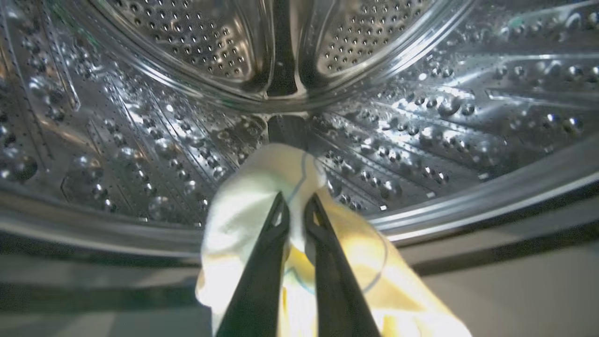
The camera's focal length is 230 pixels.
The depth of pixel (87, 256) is 129 millimeters.
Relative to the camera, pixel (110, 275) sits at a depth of 132 millimeters.
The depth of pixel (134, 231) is 155 millimeters.
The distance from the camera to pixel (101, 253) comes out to 136 millimeters.
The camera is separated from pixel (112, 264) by 136 millimeters.
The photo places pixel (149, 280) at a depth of 144 millimeters.
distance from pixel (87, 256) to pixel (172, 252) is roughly 47 millimeters
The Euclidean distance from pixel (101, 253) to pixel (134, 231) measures 22 millimeters.
